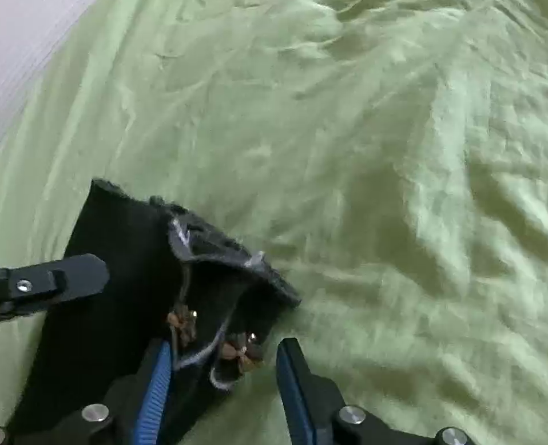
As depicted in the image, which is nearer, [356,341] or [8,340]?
[356,341]

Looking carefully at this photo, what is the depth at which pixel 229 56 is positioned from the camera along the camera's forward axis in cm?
24.2

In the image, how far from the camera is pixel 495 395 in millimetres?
90

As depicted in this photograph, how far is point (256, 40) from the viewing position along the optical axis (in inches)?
9.22

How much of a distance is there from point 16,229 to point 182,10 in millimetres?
297

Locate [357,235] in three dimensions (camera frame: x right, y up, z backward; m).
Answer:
(0.034, -0.005, -0.141)

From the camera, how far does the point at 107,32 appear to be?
35.9cm

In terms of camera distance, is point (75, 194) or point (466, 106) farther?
point (75, 194)

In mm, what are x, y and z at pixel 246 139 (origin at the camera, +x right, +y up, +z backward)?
(-15, 48, -200)

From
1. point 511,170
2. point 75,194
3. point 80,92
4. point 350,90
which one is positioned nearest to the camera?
point 511,170

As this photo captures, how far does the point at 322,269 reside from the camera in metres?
0.14

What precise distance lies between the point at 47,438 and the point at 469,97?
0.20 meters

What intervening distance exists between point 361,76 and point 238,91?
8.5 centimetres

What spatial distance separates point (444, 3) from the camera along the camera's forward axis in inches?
6.64

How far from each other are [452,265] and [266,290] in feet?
0.24

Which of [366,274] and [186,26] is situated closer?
[366,274]

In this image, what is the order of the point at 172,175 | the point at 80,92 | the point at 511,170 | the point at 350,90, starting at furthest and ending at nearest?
1. the point at 80,92
2. the point at 172,175
3. the point at 350,90
4. the point at 511,170

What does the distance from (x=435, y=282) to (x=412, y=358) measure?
2.8cm

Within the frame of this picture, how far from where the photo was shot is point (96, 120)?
0.978ft

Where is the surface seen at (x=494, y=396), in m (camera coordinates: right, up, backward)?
(0.075, -0.054, -0.090)

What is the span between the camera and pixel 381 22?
18.5 cm

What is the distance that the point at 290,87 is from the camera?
20.0cm
